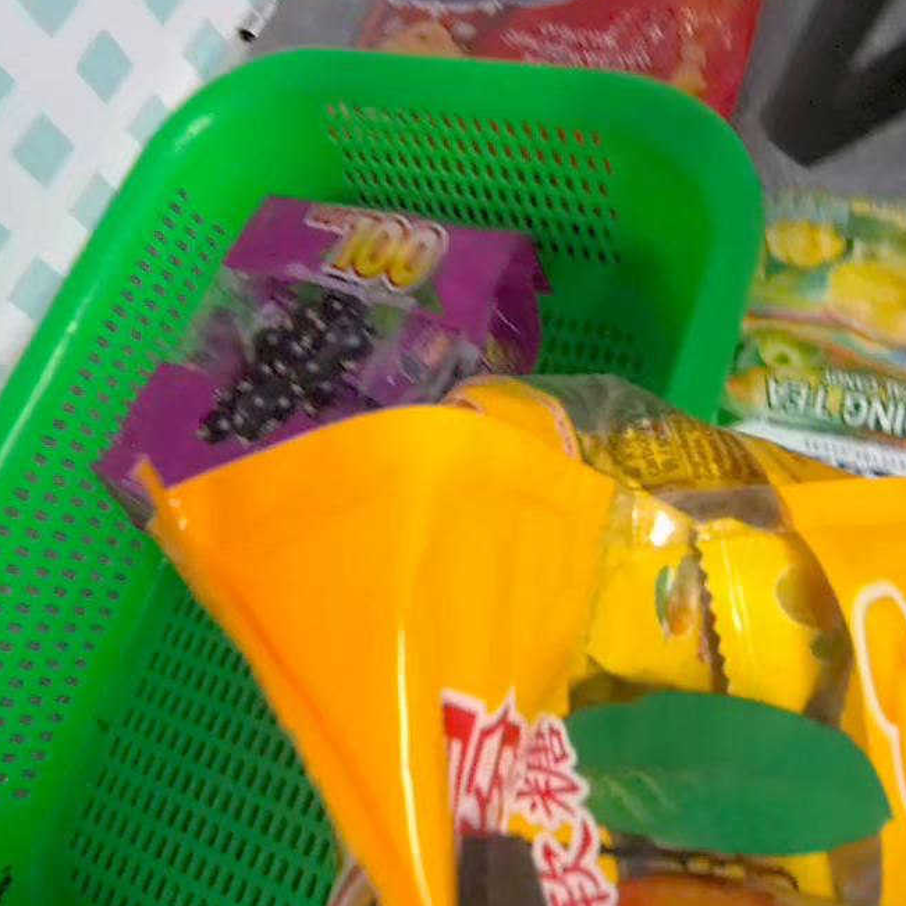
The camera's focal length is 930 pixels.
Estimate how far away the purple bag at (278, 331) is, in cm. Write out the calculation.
Real span ≈ 16.8 cm
Opposite edges: (146, 383), (525, 236)
Span in the image = √((525 − 146)² + (383 − 236)²) = 407 px
Distance from the camera = focal length × real span ÷ span in the image = 930 × 16.8 ÷ 407 = 38.4 cm
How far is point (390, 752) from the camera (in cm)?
7.8
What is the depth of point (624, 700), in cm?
11.0
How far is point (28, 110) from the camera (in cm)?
52.6
